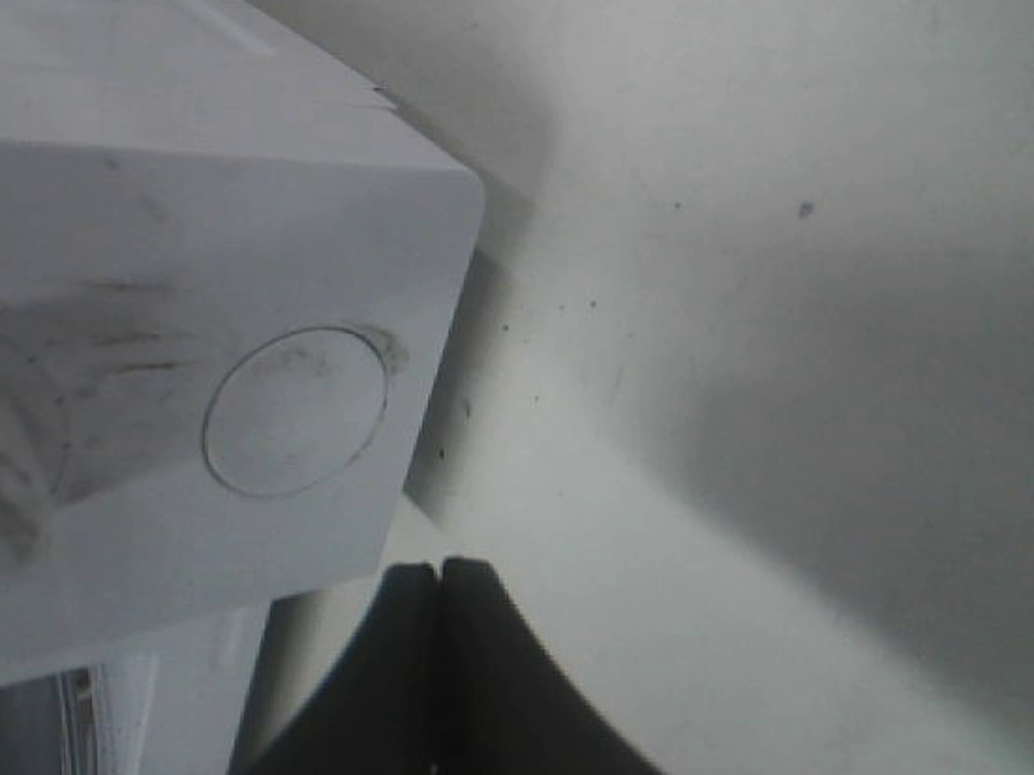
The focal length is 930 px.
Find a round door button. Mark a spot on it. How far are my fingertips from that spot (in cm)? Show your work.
Where the fingertips would meet: at (433, 631), depth ~ 12.0 cm
Round door button: at (293, 408), depth ~ 16.2 cm
Forward = object depth - fingertip depth = 16.2 - 12.0 = 4.2 cm
Right of the fingertips ~ -2.4 cm
Down from the fingertips ~ -2.8 cm
Total distance = sqrt(forward**2 + right**2 + down**2) = sqrt(4.2**2 + (-2.4)**2 + (-2.8)**2) = 5.6 cm
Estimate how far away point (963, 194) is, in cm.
11.6
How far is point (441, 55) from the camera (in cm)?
19.4
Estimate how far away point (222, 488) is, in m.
0.163
